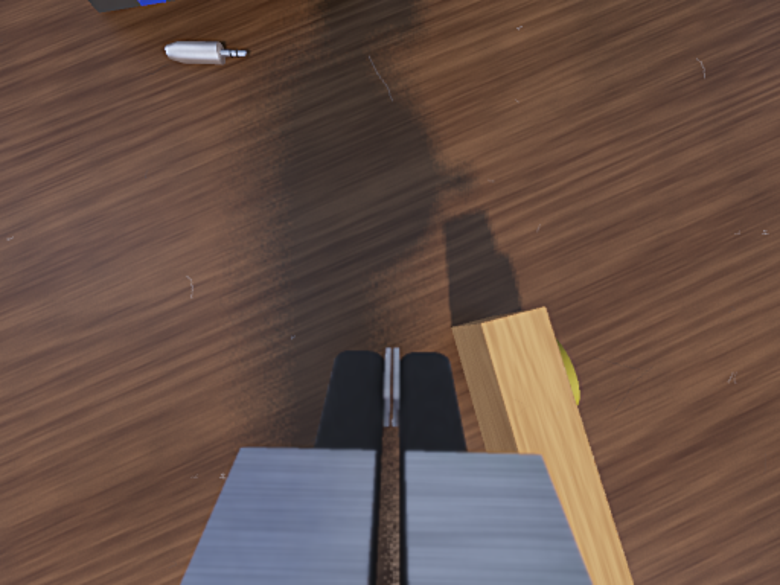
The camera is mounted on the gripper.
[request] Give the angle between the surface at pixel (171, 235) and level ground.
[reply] 0°.
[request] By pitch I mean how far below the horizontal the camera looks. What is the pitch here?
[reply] 83°.
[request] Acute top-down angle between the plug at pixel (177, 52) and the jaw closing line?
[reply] 1°.
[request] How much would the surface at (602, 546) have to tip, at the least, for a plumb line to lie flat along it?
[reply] 90°.
